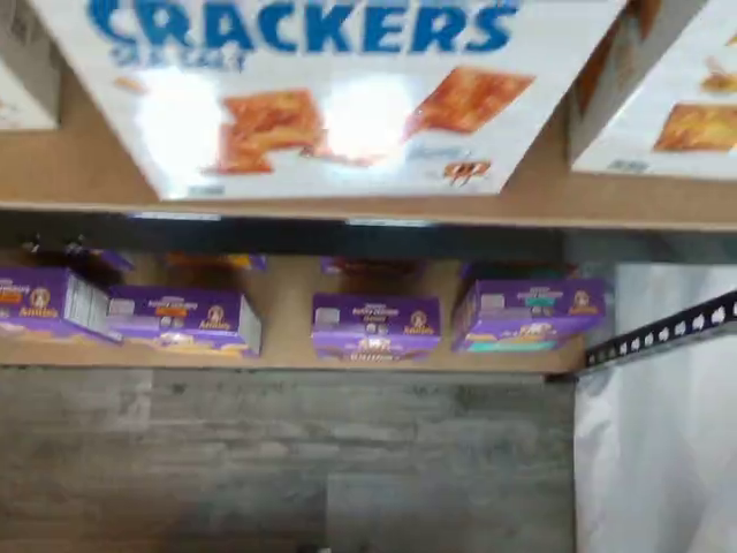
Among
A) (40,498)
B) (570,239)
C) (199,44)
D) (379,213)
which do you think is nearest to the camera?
(199,44)

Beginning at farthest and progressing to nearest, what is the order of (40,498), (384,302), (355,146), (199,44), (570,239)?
(40,498) → (384,302) → (570,239) → (355,146) → (199,44)

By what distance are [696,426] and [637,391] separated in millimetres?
86

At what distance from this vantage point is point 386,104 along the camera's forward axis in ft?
0.69

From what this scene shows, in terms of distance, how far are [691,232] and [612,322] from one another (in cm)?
67.8

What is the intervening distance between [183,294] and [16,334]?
243 mm

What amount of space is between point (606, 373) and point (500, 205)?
0.70m

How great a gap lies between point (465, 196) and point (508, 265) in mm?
589

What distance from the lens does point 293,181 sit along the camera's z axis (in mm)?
269

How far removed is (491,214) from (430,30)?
12.9 centimetres

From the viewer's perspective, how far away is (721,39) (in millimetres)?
198

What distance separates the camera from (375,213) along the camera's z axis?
0.29 meters

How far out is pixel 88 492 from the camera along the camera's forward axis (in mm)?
955

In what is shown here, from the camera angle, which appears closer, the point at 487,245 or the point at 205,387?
the point at 487,245

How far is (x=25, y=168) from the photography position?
0.29 meters

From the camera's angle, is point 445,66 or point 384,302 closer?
point 445,66

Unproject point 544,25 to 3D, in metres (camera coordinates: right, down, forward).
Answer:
(0.042, -0.066, 0.176)

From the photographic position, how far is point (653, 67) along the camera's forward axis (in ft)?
0.71

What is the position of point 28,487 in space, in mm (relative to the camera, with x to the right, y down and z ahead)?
(-478, 271, 955)

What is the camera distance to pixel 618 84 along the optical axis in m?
0.24

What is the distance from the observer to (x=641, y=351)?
757mm

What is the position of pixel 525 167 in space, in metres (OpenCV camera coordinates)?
(0.063, -0.052, 0.299)

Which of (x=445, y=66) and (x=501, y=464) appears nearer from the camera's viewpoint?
(x=445, y=66)
